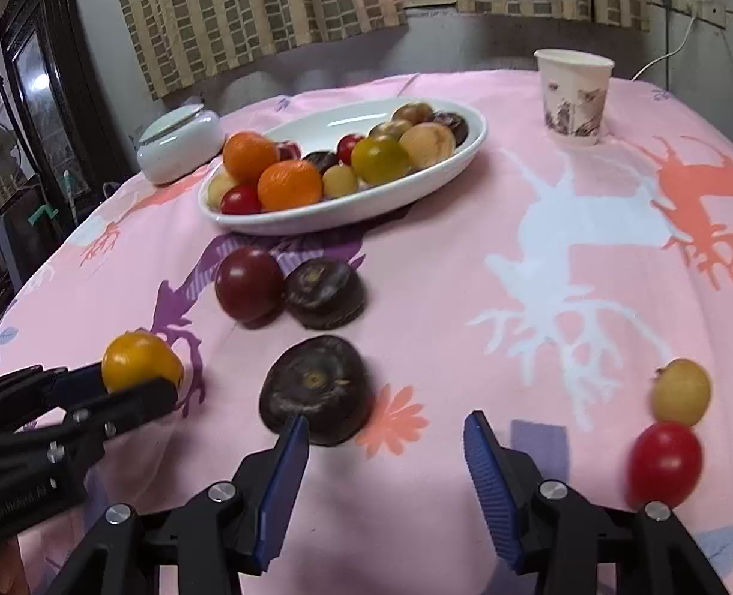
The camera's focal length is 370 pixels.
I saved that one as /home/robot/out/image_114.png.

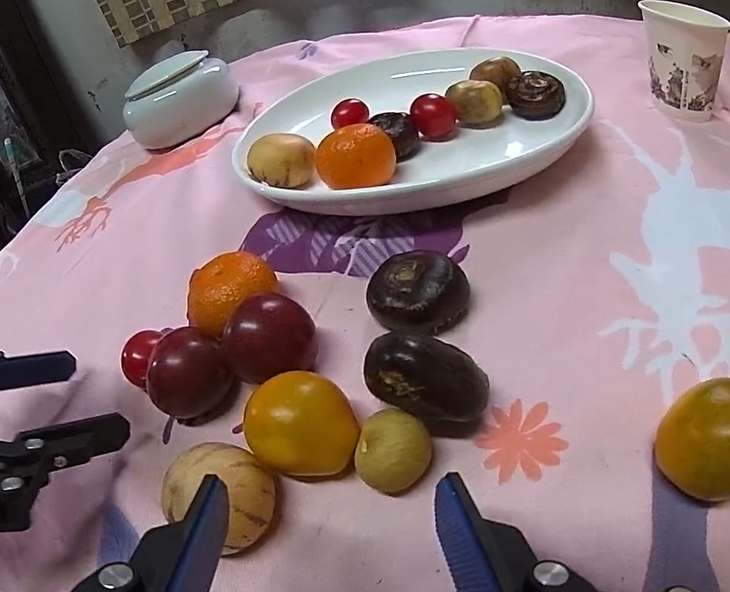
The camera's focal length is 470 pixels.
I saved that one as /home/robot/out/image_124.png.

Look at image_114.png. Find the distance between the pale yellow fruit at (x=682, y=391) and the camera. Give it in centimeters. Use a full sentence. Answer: The range from the camera to the pale yellow fruit at (x=682, y=391) is 9.6cm.
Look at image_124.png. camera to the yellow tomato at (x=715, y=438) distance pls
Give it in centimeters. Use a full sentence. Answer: By my estimate, the yellow tomato at (x=715, y=438) is 10.6cm from the camera.
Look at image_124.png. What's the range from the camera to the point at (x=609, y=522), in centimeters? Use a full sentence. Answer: In camera coordinates, the point at (x=609, y=522) has a depth of 12.4cm.
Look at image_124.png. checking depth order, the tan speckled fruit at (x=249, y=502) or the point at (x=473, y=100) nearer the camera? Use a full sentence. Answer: In the depth comparison of the tan speckled fruit at (x=249, y=502) and the point at (x=473, y=100), the closer one is the tan speckled fruit at (x=249, y=502).
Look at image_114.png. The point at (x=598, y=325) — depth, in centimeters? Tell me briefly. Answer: The depth of the point at (x=598, y=325) is 14.6cm.
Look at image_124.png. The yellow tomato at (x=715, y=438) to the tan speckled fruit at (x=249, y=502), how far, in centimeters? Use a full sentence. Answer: From the yellow tomato at (x=715, y=438) to the tan speckled fruit at (x=249, y=502) it is 15.0cm.
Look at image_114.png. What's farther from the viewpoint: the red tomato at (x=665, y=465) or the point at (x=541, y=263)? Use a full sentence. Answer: When the red tomato at (x=665, y=465) and the point at (x=541, y=263) are compared by camera distance, the farther is the point at (x=541, y=263).
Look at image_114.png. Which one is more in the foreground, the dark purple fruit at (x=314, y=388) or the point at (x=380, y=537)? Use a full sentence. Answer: Depth-wise, of the dark purple fruit at (x=314, y=388) and the point at (x=380, y=537), the nearer is the point at (x=380, y=537).
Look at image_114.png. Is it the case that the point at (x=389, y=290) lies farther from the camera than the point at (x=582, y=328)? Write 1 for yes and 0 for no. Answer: 1
